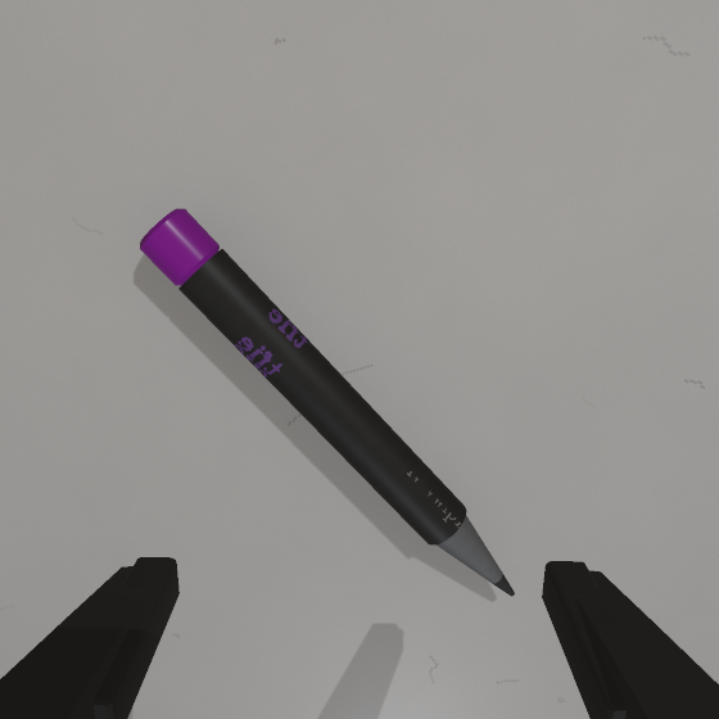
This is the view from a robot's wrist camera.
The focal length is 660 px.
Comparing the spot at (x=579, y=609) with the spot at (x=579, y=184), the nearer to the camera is the spot at (x=579, y=609).
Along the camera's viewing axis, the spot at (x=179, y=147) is 14 cm out.
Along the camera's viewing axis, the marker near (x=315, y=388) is 14 cm out.
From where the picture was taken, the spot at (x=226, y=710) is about 18 cm away.
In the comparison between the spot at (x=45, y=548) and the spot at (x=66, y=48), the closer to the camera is the spot at (x=66, y=48).
